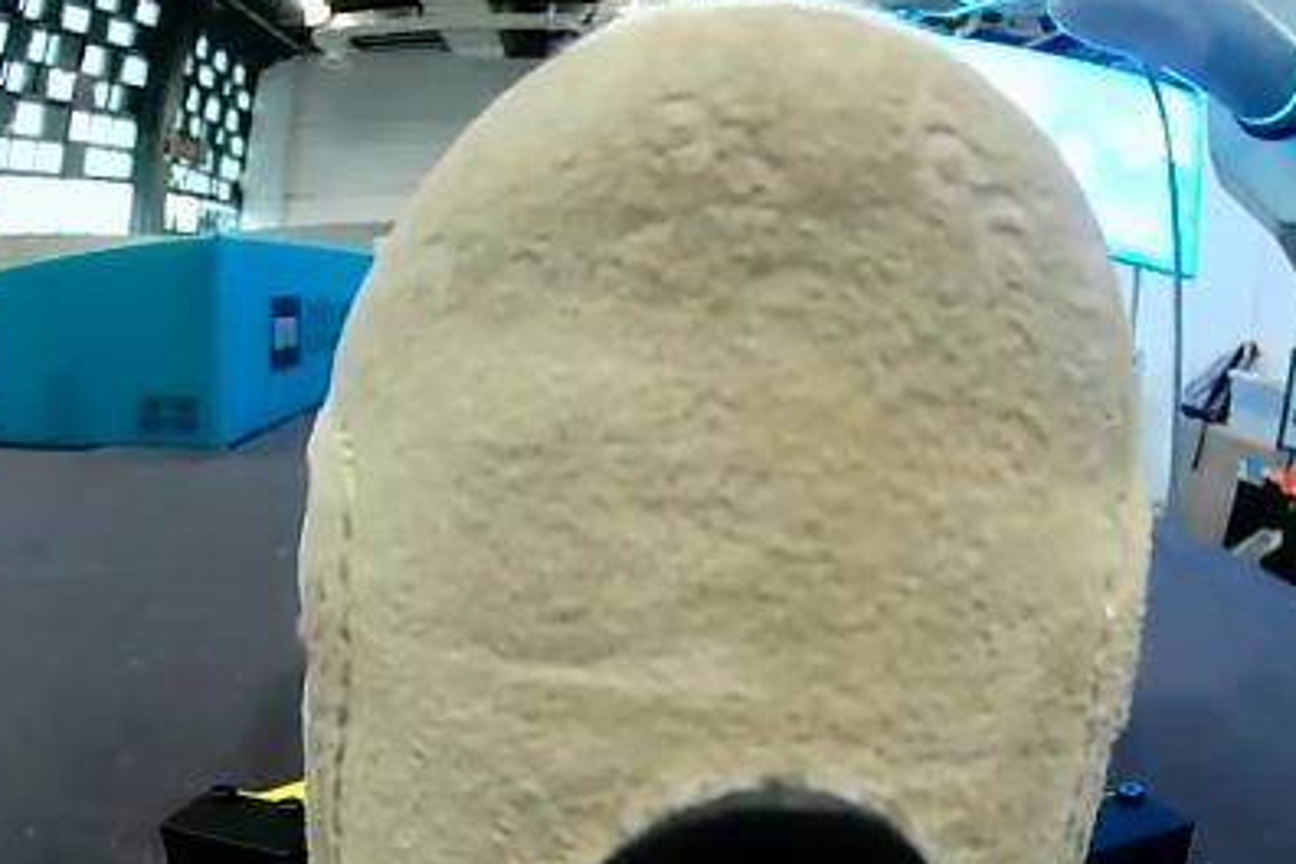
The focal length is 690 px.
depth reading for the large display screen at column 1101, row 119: 160.3 cm
